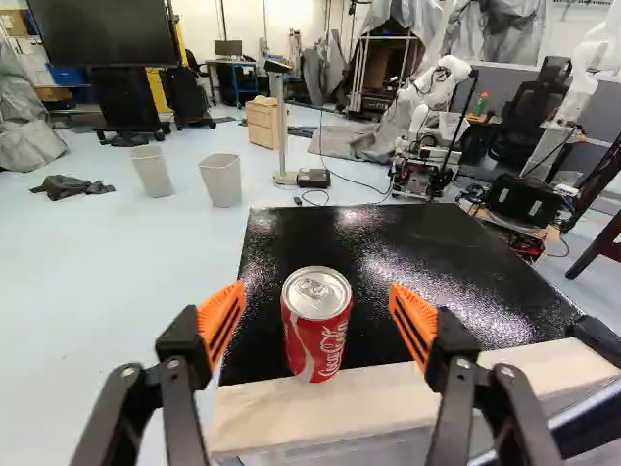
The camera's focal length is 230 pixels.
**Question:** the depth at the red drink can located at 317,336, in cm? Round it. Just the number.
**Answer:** 18

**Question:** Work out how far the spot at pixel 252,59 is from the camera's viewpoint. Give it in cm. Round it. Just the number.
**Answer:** 584

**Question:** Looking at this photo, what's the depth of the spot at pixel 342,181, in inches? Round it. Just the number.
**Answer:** 107

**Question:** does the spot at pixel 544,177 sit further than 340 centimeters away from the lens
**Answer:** No

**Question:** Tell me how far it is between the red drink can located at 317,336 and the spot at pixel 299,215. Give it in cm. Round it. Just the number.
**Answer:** 33

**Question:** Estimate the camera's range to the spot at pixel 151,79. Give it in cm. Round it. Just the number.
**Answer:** 396

